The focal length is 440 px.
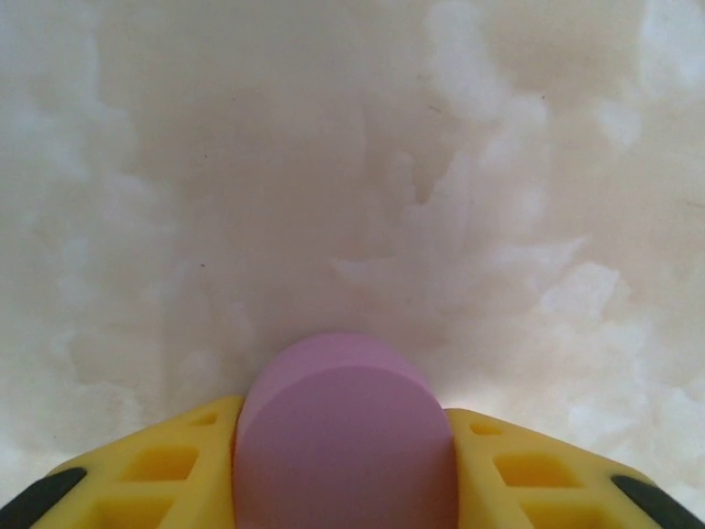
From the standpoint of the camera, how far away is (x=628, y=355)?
0.358ft

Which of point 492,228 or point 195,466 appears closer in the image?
point 195,466

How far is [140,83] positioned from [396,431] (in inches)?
3.07

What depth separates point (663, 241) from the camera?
0.105m

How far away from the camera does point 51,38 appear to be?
7.6 centimetres

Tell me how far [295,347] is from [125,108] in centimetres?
5.6

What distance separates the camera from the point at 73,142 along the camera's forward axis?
3.15 inches

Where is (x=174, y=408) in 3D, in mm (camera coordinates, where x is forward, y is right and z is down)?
(92, -36, 30)

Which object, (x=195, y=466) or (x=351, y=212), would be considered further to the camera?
(x=351, y=212)

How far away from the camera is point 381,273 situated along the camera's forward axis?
94 millimetres

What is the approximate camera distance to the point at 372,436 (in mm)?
72

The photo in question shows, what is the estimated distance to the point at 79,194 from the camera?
0.268 feet

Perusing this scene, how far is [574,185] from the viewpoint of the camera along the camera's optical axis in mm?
98

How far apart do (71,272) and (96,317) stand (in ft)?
0.033

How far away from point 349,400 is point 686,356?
9.8 centimetres

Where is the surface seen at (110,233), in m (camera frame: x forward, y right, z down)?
(0.084, -0.046, -0.007)

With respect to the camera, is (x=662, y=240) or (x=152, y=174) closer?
(x=152, y=174)
